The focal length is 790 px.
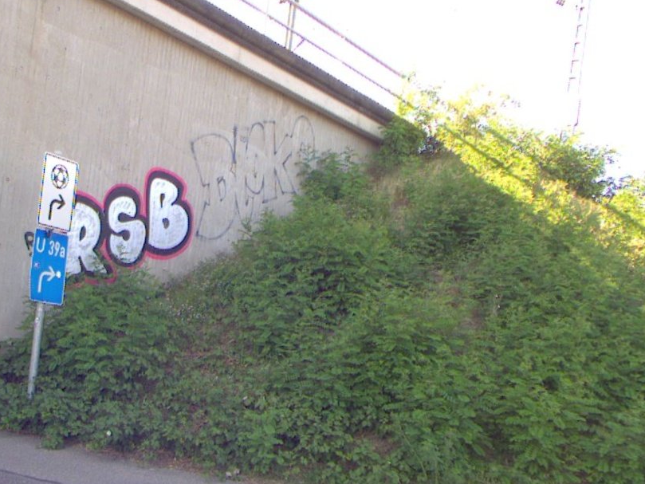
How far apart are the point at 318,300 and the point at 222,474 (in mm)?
3799

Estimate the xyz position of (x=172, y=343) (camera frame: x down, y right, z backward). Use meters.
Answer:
(1.27, -1.98, -10.31)

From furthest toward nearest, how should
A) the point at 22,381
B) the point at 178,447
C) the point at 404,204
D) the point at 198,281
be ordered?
the point at 404,204
the point at 198,281
the point at 22,381
the point at 178,447

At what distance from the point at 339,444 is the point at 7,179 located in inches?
224

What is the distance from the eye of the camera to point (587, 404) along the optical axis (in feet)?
28.7

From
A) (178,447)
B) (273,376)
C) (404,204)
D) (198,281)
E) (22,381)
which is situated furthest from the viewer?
(404,204)

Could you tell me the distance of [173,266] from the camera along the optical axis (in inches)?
523

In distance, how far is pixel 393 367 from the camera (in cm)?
923

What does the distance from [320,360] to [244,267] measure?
374cm

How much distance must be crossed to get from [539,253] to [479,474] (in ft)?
12.5

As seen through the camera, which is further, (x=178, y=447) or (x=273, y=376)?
(x=273, y=376)

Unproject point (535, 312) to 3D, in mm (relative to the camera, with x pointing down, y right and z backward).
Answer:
(884, 2563, -10477)

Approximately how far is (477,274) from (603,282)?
160 cm

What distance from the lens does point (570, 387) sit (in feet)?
28.8

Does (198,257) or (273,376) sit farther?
(198,257)

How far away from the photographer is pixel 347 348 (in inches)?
356

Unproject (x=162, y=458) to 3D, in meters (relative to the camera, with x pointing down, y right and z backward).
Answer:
(2.29, -1.73, -8.39)

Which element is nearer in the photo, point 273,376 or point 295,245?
point 273,376

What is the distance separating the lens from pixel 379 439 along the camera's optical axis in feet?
30.0

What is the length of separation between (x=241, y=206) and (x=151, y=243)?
2425 millimetres

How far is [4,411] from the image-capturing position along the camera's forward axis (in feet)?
29.0

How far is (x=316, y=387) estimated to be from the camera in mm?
9060

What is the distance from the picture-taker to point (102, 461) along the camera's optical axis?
8060 mm
